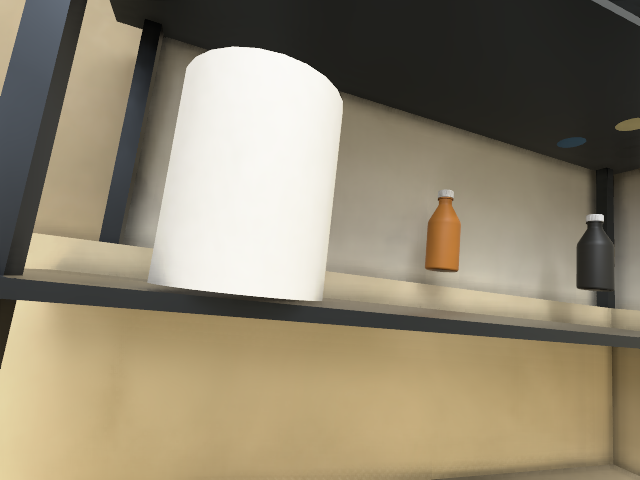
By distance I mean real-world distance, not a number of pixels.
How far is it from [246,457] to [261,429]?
52mm

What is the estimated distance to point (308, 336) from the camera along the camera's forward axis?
680mm

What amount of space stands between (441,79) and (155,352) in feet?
2.549

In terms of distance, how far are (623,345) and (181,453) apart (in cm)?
69.7

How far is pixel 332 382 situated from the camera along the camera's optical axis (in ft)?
2.253

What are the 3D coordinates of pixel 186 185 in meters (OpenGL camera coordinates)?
(-0.117, 0.048, -0.298)

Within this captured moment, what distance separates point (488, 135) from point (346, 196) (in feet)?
1.535

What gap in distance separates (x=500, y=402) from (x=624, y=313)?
1.564ft

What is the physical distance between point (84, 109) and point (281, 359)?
633 mm

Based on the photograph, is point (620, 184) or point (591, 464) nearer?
point (591, 464)

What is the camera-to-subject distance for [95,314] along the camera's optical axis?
1.852 ft

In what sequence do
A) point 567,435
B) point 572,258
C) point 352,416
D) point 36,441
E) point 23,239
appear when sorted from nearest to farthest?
point 23,239 < point 36,441 < point 352,416 < point 567,435 < point 572,258

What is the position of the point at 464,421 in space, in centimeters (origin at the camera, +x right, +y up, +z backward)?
(33.3, -41.9, -78.1)

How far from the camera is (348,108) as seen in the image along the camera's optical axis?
81.4cm

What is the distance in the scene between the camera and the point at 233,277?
0.912 ft

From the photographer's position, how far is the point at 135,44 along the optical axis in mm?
722

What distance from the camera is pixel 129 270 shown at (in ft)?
1.927

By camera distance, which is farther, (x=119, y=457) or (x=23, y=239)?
(x=119, y=457)

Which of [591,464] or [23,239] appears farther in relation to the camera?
[591,464]

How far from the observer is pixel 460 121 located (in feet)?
2.884

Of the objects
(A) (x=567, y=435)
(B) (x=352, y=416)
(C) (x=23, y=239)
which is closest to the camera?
(C) (x=23, y=239)

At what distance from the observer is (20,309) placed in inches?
20.96

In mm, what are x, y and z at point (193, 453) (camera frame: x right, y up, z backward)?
(-221, -373, -592)
